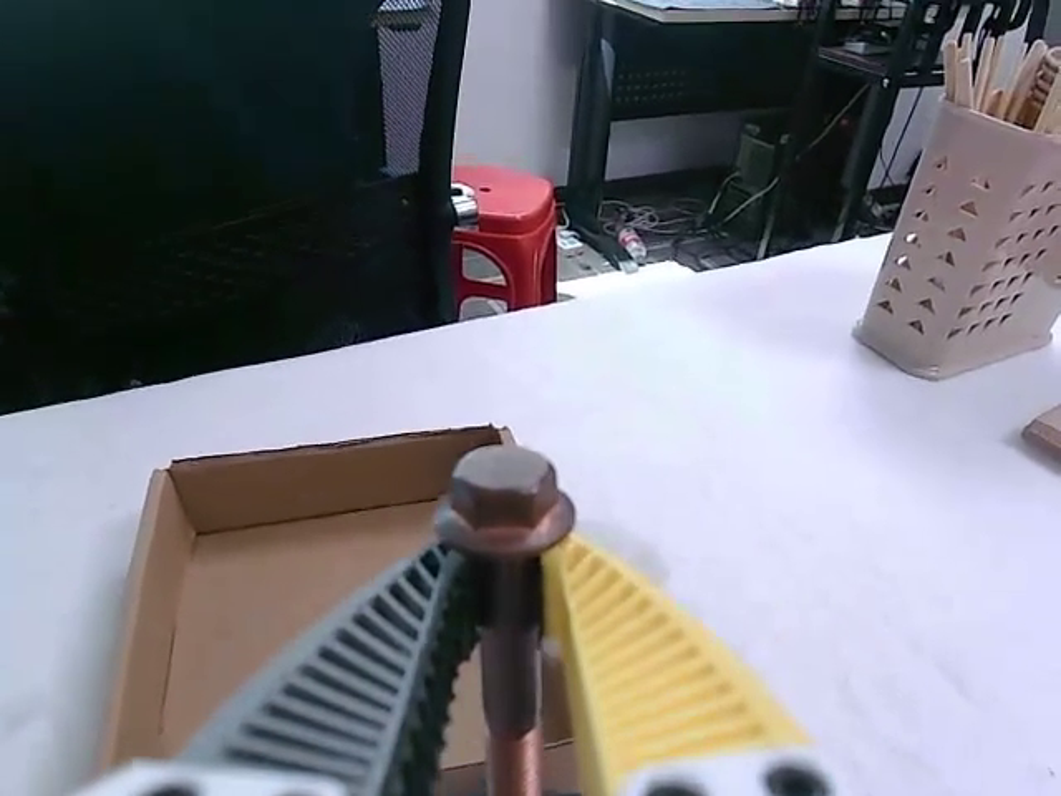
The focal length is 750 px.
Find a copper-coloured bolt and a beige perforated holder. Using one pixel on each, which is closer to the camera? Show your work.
Copper-coloured bolt: pixel (511, 640), depth ≈ 11.3 cm
Beige perforated holder: pixel (962, 251), depth ≈ 43.3 cm
Compare the depths: 11.3 < 43.3
Closer: copper-coloured bolt
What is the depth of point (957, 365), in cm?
47.7
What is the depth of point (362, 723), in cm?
8.2
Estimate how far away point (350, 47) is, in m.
0.70
